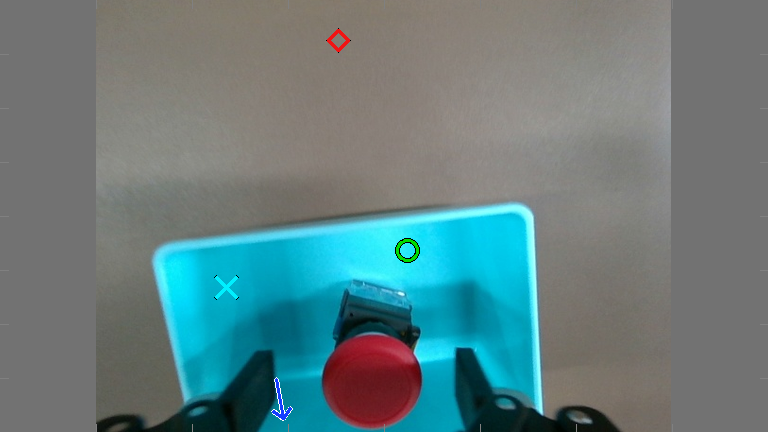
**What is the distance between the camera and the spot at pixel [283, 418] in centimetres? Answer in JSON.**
{"result_cm": 18.7}

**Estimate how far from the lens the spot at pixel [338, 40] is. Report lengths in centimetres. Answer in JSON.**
{"result_cm": 19.4}

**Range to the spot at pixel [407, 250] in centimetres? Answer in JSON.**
{"result_cm": 20.9}

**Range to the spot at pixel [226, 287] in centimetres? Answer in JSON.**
{"result_cm": 17.7}

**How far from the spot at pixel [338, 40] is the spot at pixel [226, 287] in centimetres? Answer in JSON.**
{"result_cm": 13.9}

